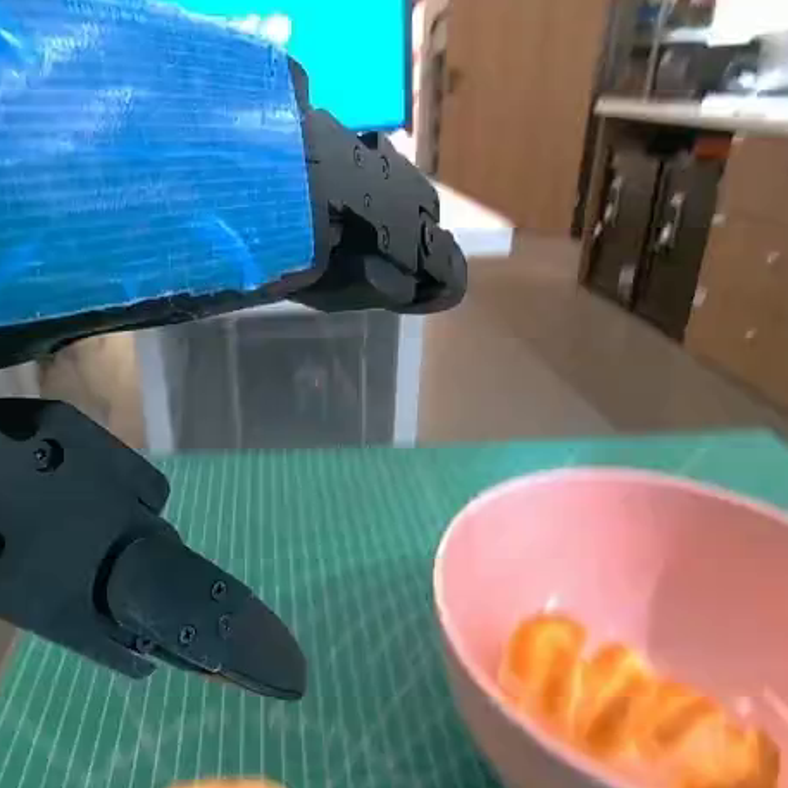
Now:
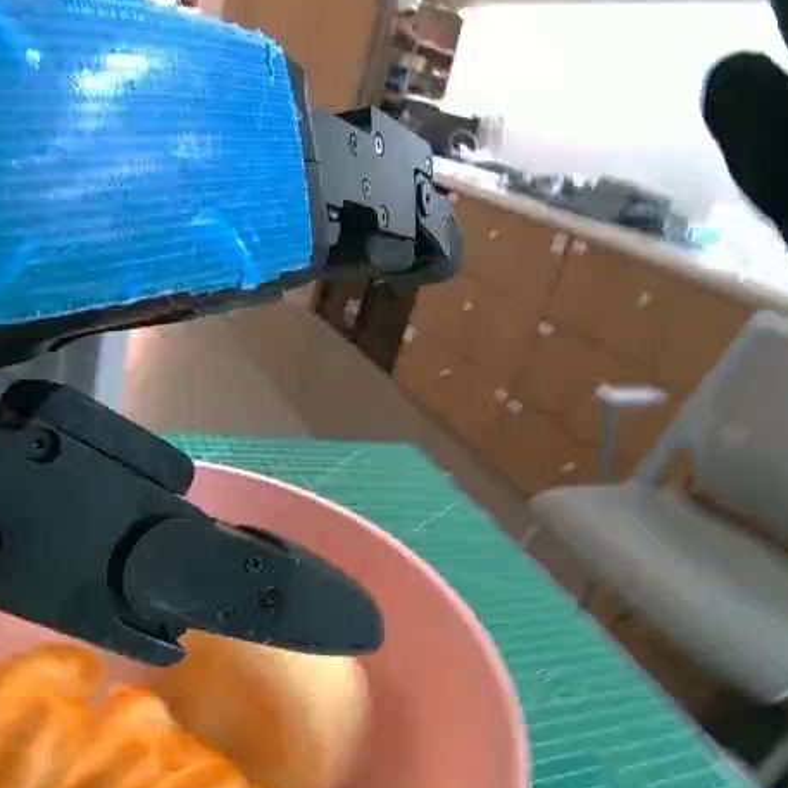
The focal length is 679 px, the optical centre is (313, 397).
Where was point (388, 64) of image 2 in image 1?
[638, 3]
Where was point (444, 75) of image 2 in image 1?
[708, 0]
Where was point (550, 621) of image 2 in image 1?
out of view
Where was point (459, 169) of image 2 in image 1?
[741, 105]
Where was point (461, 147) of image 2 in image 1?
[744, 75]
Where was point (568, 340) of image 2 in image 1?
out of view
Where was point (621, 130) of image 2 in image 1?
out of view
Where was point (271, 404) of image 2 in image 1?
[554, 389]
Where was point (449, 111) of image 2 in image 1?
[719, 41]
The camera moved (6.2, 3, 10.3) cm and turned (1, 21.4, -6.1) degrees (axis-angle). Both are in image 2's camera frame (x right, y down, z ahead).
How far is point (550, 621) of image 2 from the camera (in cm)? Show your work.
Same point in image 1: out of view, so can't triangulate
Estimated depth ≈ 40.0 cm
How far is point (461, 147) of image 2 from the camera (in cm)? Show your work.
Same point in image 1: (744, 75)
Lens distortion: small
With the camera's turn undone = (744, 75) rotated by (-1, -21.4, 6.1) degrees = (469, 163)
Parallax in y = 163 - 147 = 16 px
Pixels from centre = 163 - 397 = -234 px
Depth = (focal length × move down - pixels from centre × move ahead) / parallax = (679 × 3 - (-234) × 10.3) / 16 = (2037 - (-2410.2)) / 16 = 4447.2 / 16 = 277.9 cm
